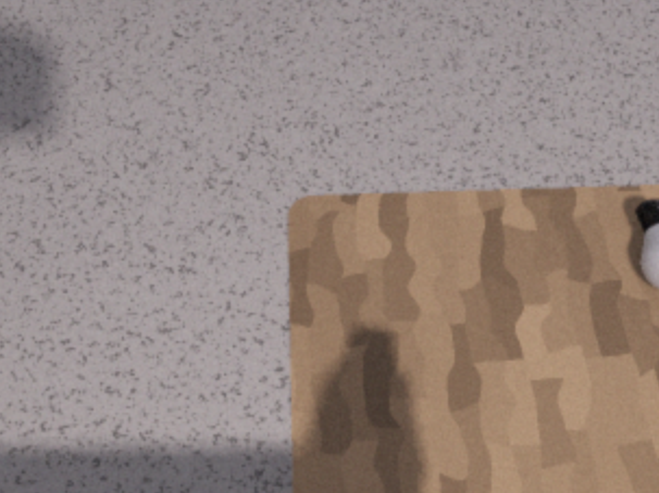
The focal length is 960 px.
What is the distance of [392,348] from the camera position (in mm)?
361

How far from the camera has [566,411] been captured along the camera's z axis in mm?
348

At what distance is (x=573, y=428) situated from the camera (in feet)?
1.129

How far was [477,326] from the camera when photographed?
0.366m

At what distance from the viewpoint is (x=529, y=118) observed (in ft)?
1.383

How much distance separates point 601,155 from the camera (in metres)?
0.411

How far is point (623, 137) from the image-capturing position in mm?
416
